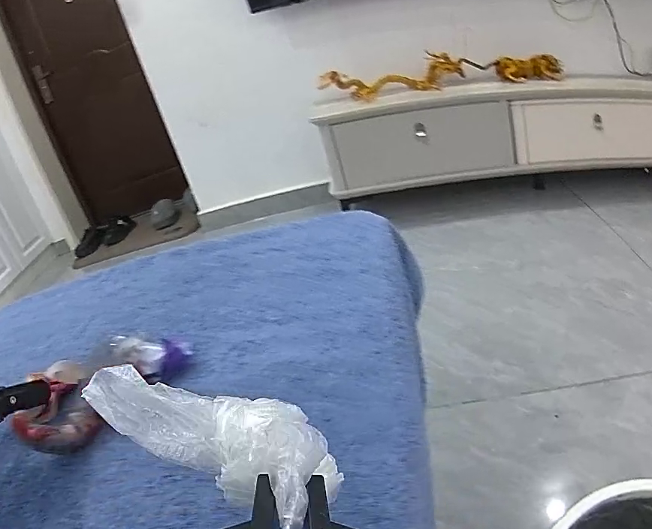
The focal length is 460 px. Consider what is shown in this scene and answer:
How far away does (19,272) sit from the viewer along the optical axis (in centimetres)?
217.3

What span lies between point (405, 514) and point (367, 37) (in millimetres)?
1685

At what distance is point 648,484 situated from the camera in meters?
0.33

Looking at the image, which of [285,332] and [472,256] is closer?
[285,332]

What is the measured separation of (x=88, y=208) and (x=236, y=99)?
1479 millimetres

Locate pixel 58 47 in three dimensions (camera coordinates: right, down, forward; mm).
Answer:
(-1447, -1348, 2139)

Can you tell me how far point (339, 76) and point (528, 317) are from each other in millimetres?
994

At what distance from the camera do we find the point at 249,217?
194.5 centimetres

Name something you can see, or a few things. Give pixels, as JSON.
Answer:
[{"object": "clear plastic bag", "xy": [218, 419]}]

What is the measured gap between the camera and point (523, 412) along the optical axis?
0.76 meters

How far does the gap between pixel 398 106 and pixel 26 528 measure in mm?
1435

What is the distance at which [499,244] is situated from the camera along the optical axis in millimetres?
1309

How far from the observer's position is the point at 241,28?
5.145 ft

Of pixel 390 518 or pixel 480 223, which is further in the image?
pixel 480 223

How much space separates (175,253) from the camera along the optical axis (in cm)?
50.3

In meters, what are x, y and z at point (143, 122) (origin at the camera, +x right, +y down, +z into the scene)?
(-0.976, -0.834, 2.370)

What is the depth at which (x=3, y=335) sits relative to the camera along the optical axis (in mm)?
471

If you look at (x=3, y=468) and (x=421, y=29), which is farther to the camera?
(x=421, y=29)
